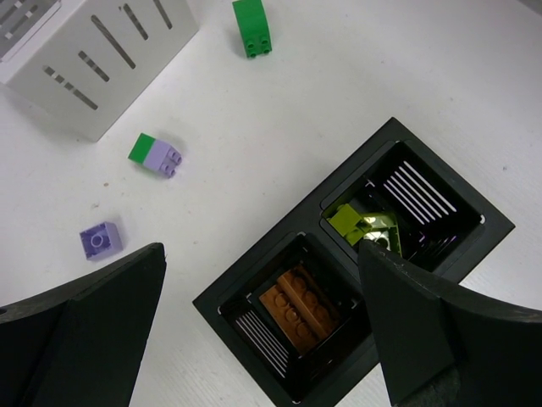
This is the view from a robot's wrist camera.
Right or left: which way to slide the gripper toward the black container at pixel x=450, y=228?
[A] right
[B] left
[A] right
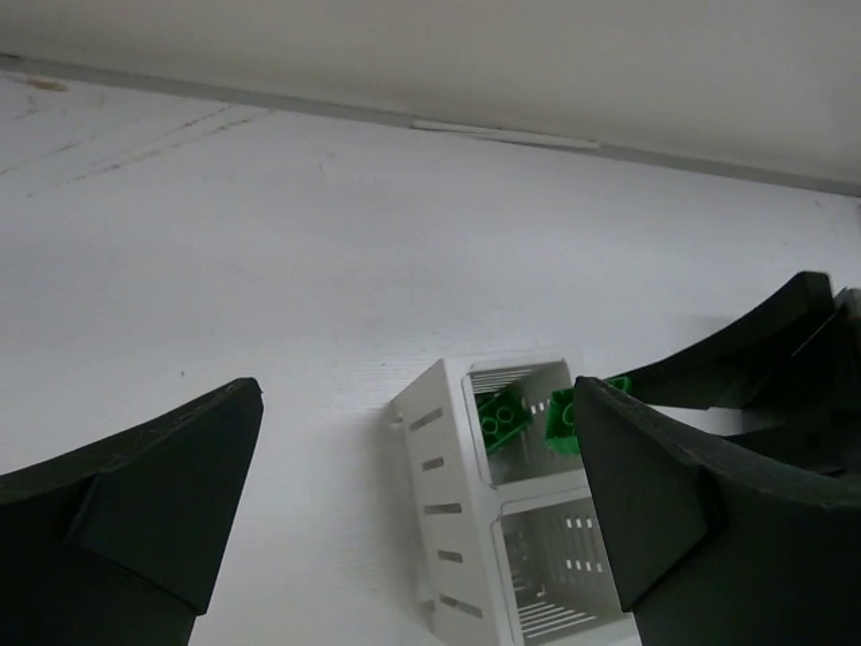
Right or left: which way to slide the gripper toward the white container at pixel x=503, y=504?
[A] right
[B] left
[A] right
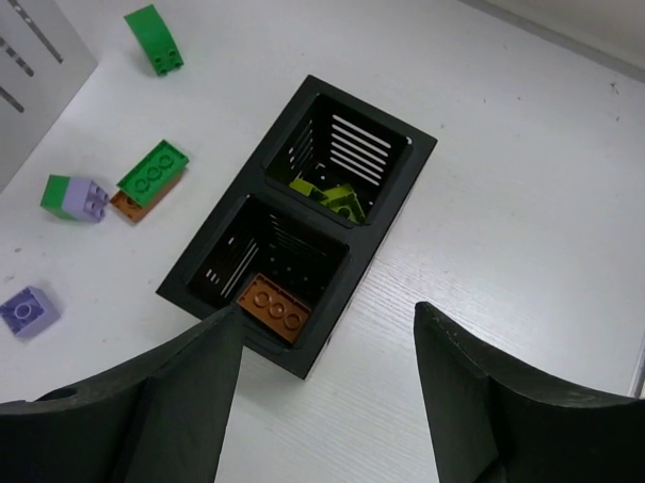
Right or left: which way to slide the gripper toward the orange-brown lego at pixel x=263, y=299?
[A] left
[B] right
[A] left
